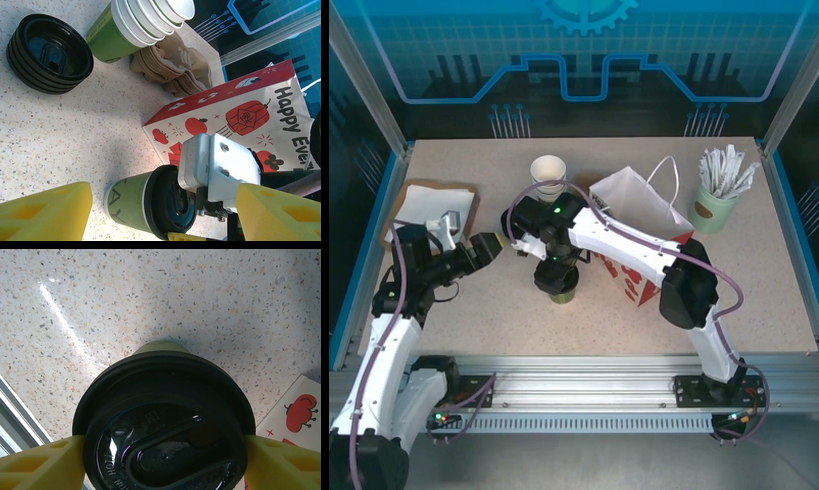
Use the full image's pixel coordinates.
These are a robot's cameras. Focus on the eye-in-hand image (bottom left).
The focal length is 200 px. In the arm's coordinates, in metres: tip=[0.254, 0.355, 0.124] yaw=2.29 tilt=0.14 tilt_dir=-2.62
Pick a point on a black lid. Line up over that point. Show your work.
Black lid: at (165, 424)
Going straight down, the gripper lands at: (164, 444)
Error right in the image: about 0.001 m
Error up in the image: about 0.016 m
Image right, in the arm's axes = (cos(yaw), sin(yaw)) = (cos(2.29), sin(2.29)) = (-0.659, 0.752)
Image up, in the arm's axes = (-sin(yaw), cos(yaw)) = (-0.752, -0.659)
Move = error right * image right + error up * image up = 0.001 * (-0.659, 0.752) + 0.016 * (-0.752, -0.659) = (-0.013, -0.010) m
New position = tip + move = (0.254, 0.355) + (-0.013, -0.010) = (0.241, 0.345) m
Distance to move = sqrt((-0.013)^2 + (-0.010)^2) = 0.016 m
Lined up before moving (within 0.02 m)? 0.016 < 0.02, so yes
